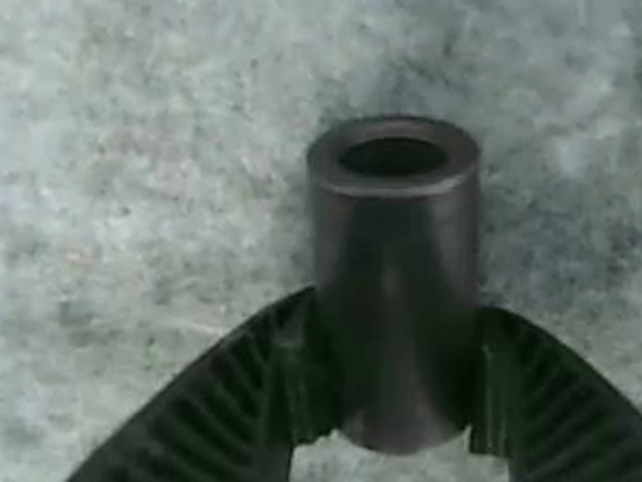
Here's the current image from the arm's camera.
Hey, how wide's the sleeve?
1.9 centimetres
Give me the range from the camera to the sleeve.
10.3 centimetres
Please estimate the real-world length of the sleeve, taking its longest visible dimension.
3.9 centimetres
